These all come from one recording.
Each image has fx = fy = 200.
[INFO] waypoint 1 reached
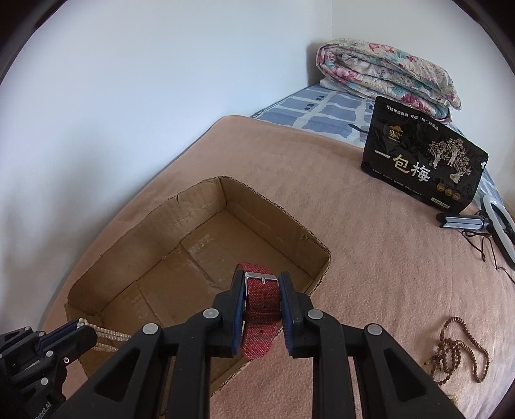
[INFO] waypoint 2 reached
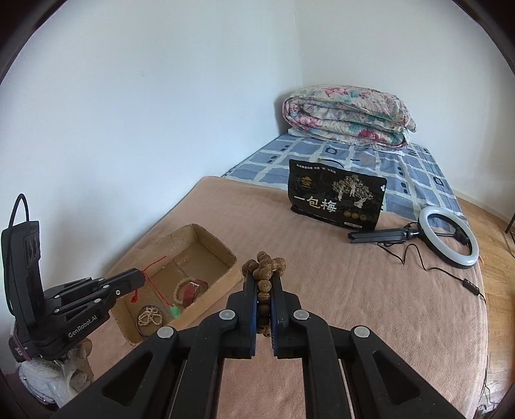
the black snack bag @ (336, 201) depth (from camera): 0.434 m
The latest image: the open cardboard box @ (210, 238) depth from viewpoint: 0.407 m
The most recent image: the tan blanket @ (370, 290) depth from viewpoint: 0.328 m
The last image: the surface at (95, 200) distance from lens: 0.362 m
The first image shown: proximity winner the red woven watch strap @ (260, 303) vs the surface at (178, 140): the red woven watch strap @ (260, 303)
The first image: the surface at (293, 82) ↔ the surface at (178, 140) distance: 0.591 m
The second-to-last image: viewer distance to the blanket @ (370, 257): 0.220 m
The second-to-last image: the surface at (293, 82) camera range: 0.661 m
